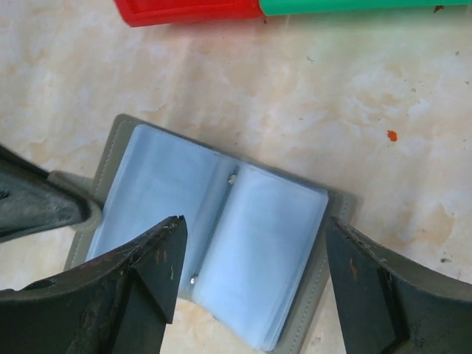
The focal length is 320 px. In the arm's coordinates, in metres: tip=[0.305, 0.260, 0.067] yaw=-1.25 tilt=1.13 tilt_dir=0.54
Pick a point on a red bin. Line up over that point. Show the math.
Red bin: at (147, 18)
Going straight down, the gripper lands at: (283, 228)
Gap right in the image ≈ -0.095 m
Gap up in the image ≈ 0.155 m
Image right, in the arm's axes = (cos(yaw), sin(yaw)) = (cos(-1.25), sin(-1.25)) = (0.315, -0.949)
Image up, in the arm's axes = (-sin(yaw), cos(yaw)) = (0.949, 0.315)
Move = gap right × image right + gap up × image up = -0.095 × (0.315, -0.949) + 0.155 × (0.949, 0.315) = (0.117, 0.139) m
Goal = tip + move = (0.305, 0.260) + (0.117, 0.139) = (0.422, 0.399) m
Length of the move = √(0.117² + 0.139²) = 0.182 m
Lined up to begin with (within 0.02 m)? 0.182 ≥ 0.02, so no
